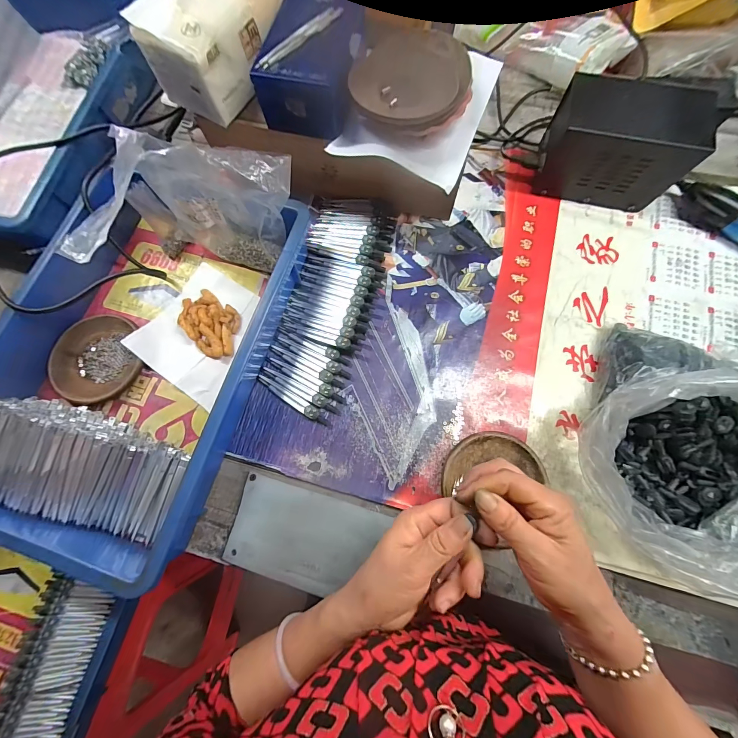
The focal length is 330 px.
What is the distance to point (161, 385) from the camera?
415mm

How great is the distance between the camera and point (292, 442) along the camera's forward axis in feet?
1.309

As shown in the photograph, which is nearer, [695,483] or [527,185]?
[695,483]

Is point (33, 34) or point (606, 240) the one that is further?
point (33, 34)

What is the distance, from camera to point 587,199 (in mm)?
461

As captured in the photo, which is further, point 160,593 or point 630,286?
point 160,593

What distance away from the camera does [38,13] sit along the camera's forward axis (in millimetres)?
568

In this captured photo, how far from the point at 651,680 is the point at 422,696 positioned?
16.6 cm

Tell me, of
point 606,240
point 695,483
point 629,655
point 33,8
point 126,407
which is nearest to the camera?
point 629,655

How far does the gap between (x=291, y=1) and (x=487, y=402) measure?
0.497 meters

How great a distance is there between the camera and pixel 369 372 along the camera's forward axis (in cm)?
42.1

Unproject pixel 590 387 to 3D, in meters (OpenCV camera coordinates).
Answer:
(0.269, 0.023, 0.406)

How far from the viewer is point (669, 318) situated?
16.61 inches

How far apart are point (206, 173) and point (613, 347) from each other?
1.599 ft

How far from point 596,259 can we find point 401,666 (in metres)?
0.499

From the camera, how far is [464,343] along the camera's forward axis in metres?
0.427

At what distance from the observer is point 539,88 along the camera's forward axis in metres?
0.508

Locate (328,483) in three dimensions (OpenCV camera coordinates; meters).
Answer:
(-0.046, 0.130, 0.383)

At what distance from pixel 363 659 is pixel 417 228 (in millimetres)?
472

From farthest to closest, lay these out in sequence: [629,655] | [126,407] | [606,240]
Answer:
[606,240] > [126,407] > [629,655]

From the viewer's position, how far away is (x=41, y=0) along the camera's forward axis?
0.564m

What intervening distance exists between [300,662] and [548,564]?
0.691 feet

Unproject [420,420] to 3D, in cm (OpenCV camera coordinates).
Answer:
(6.2, 6.1, 40.0)
